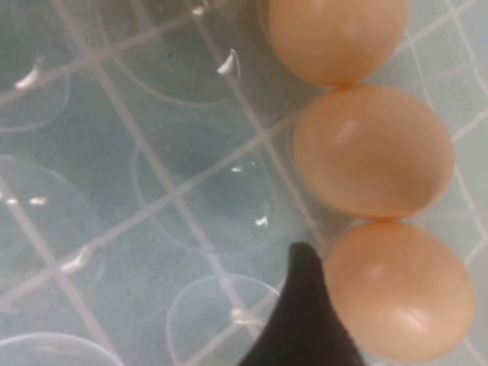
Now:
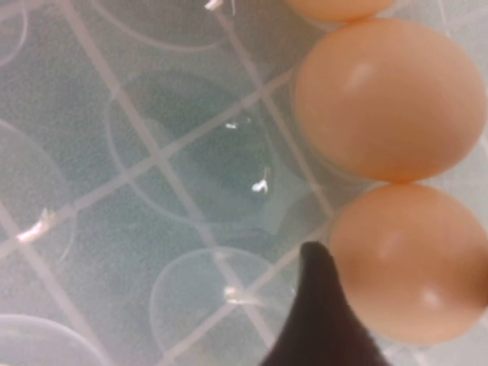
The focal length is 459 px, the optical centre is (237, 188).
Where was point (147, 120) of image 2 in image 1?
[164, 163]
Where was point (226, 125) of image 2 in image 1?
[232, 169]
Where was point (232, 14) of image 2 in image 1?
[238, 76]
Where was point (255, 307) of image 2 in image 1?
[257, 326]
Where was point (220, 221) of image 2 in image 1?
[226, 251]
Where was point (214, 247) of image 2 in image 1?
[222, 274]
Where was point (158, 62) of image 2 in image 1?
[174, 115]
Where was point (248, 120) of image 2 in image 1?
[252, 163]
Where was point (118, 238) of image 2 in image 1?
[139, 266]
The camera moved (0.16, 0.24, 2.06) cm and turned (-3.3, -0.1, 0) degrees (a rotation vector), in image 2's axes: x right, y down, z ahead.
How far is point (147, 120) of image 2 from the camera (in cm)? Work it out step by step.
Match in image 1: (164, 163)
Lens distortion: small
With the camera's turn undone = (164, 163) rotated by (3.3, 0.1, 0) degrees = (164, 136)
Parallax in x = 164 − 147 = 17 px
Pixels from centre = 164 − 237 = -73 px
Depth = (focal length × move right − pixels from centre × move ahead) ÷ parallax = (459 × 0.16 − (-73) × 2.06) ÷ 17 = (73.44 − (-150.38)) ÷ 17 = 223.82 ÷ 17 = 13.2 cm
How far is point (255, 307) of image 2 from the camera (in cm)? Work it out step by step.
Match in image 1: (257, 326)
Lens distortion: small
With the camera's turn undone = (257, 326) rotated by (3.3, 0.1, 0) degrees = (257, 298)
Parallax in y = 298 − 307 = -9 px, too small to triangulate
Depth ≈ 14.0 cm
